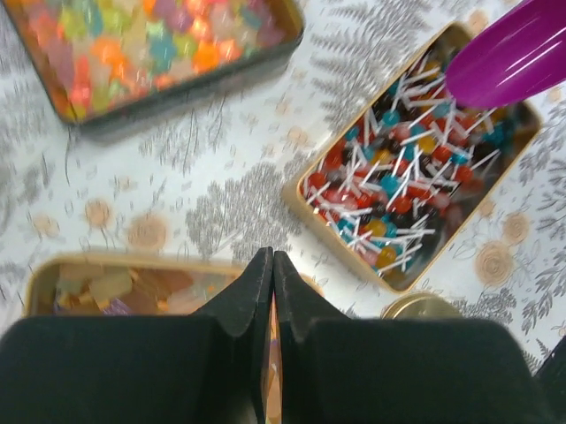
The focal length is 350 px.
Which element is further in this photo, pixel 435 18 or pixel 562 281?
pixel 562 281

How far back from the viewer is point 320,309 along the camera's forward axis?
82 mm

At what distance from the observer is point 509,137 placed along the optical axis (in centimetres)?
29.7

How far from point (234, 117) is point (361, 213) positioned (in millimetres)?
126

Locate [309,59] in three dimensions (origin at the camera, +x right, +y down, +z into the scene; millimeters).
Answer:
(28, -131, 290)

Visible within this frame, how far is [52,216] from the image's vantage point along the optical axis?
0.25 metres

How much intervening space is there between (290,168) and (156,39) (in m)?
0.14

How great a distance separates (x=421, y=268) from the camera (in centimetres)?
26.1

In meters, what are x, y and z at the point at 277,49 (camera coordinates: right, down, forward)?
(0.001, -0.111, 0.232)

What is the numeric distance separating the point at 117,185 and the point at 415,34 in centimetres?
28.7

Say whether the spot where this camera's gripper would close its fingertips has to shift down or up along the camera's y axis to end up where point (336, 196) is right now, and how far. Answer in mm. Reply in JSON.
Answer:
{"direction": "up", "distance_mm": 33}

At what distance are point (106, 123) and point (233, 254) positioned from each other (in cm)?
13.0

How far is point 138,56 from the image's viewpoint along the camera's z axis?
0.825 ft

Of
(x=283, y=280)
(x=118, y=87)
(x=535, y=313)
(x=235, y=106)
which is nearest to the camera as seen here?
(x=283, y=280)

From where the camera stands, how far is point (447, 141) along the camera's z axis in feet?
0.97

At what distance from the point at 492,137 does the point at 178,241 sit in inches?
11.08

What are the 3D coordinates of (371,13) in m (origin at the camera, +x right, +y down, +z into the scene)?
(0.084, -0.177, 0.302)

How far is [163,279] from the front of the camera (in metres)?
0.25

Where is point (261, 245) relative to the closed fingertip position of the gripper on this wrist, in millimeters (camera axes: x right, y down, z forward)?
(-10, 6, 131)

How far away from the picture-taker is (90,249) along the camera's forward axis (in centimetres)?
25.5

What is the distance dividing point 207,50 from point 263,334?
25.0cm

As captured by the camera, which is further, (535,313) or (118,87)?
(535,313)

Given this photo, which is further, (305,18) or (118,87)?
(305,18)

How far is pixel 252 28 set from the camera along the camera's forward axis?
0.27 meters

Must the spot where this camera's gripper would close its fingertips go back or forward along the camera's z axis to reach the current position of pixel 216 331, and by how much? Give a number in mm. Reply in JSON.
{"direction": "back", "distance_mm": 115}

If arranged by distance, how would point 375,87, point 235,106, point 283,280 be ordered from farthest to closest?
point 375,87 → point 235,106 → point 283,280

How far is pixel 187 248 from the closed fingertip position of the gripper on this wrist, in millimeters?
137
